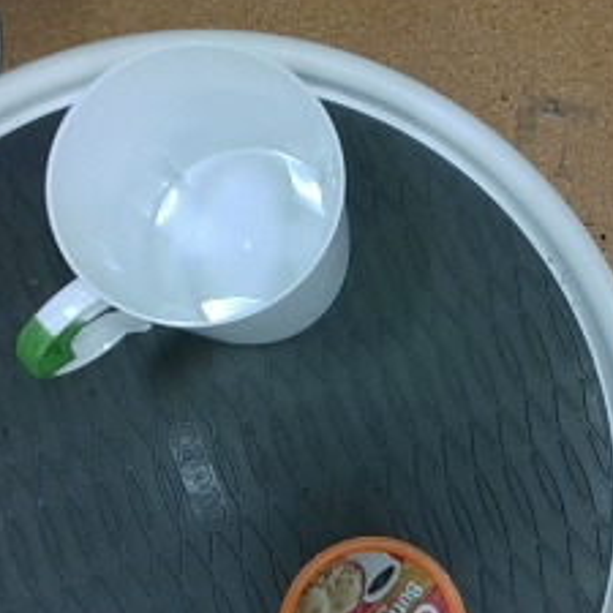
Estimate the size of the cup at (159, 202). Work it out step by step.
True size ~ 7.1 cm
Opposite edges: (49, 220), (345, 174)
Apparent size = sqrt((345 - 49)**2 + (220 - 174)**2) = 300 px
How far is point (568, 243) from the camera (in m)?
0.276
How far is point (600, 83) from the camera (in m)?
0.483
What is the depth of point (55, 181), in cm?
20.5
